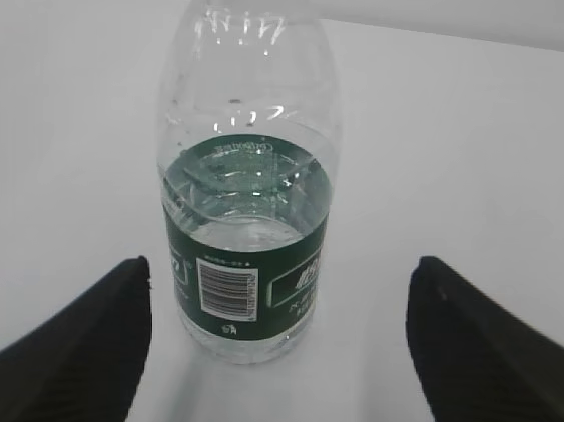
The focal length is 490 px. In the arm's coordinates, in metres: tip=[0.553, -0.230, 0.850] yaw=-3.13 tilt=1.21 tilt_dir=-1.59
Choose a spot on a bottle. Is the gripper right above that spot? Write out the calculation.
Bottle: pixel (250, 111)
Spot straight below the gripper: (256, 412)
Gap right in the image ≈ -0.006 m
Gap up in the image ≈ 0.201 m
Image right, in the arm's axes = (cos(yaw), sin(yaw)) = (cos(-3.13), sin(-3.13)) = (-1.000, -0.012)
Image up, in the arm's axes = (-sin(yaw), cos(yaw)) = (0.012, -1.000)
Move = gap right × image right + gap up × image up = -0.006 × (-1.000, -0.012) + 0.201 × (0.012, -1.000) = (0.008, -0.201) m
Target = tip + move = (0.553, -0.230) + (0.008, -0.201) = (0.561, -0.431) m
Length of the move = √(0.008² + (-0.201)²) = 0.201 m
Lined up (within 0.02 m)? 0.201 ≥ 0.02, so no
